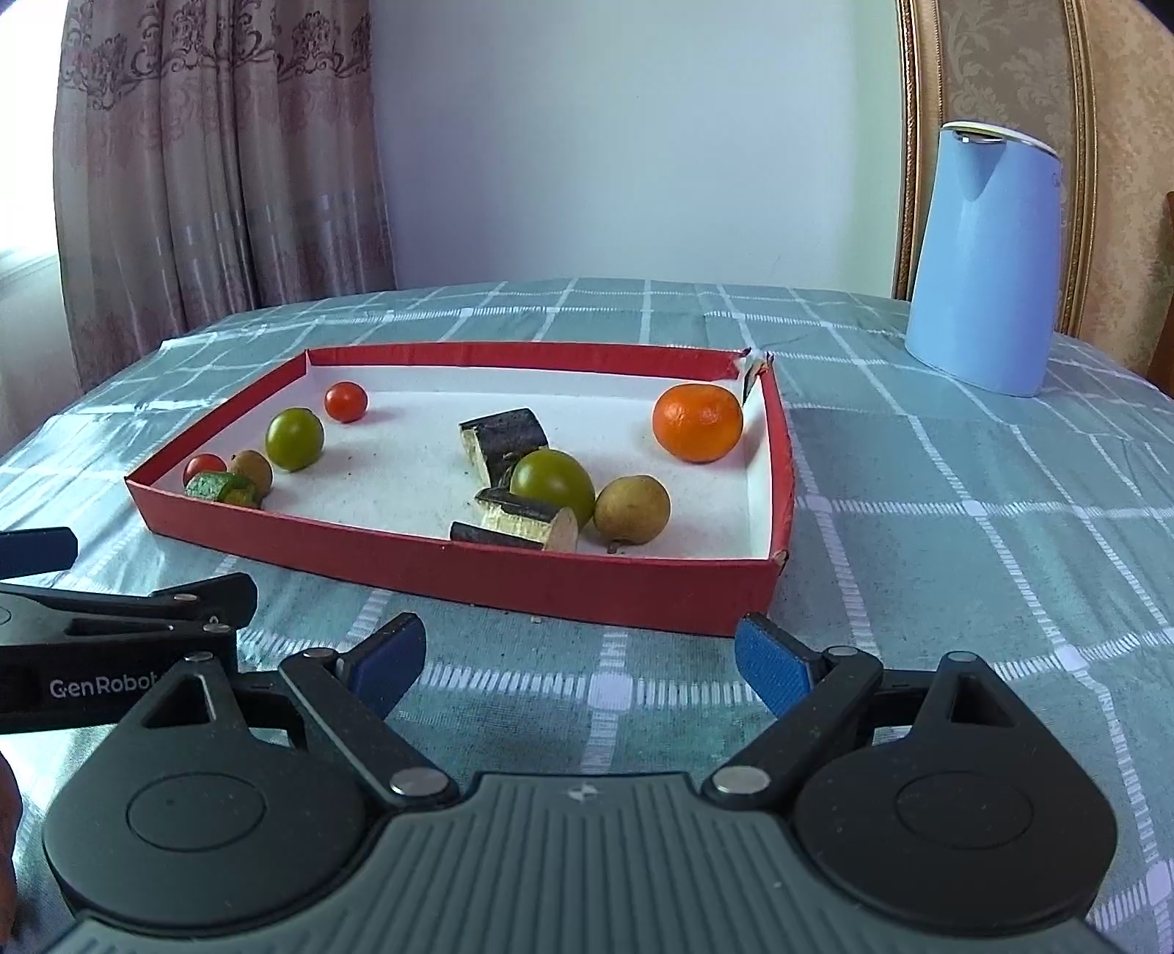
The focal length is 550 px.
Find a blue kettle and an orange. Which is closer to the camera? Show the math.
Blue kettle: at (984, 303), depth ≈ 34.8 cm
Orange: at (695, 419), depth ≈ 25.9 cm
Depths: 25.9 < 34.8
Closer: orange
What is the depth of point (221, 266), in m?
0.842
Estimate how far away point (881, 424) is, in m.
0.306
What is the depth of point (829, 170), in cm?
85.8
